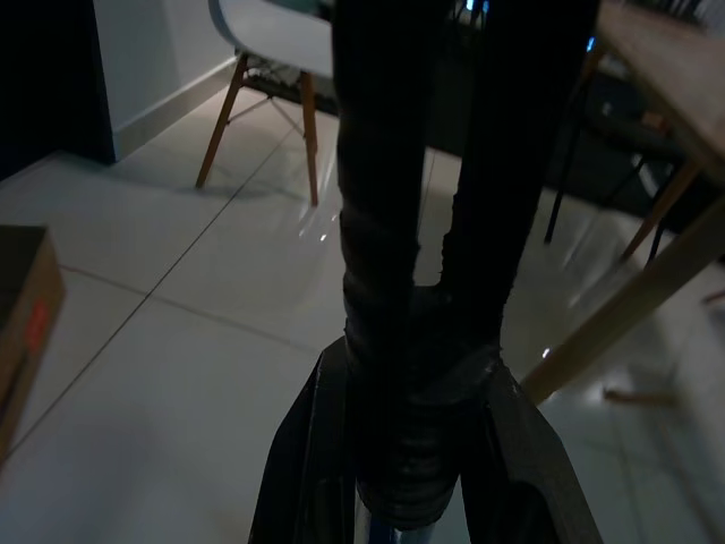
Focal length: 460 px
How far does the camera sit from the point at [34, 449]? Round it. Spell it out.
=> seventy-five centimetres
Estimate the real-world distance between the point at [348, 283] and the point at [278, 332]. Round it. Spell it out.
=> ninety-eight centimetres
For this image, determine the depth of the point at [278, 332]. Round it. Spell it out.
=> one hundred one centimetres
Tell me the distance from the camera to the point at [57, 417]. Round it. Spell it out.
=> seventy-nine centimetres
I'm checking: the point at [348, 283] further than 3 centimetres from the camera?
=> yes
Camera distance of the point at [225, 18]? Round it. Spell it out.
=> one hundred centimetres
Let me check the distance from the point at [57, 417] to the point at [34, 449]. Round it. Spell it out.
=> six centimetres
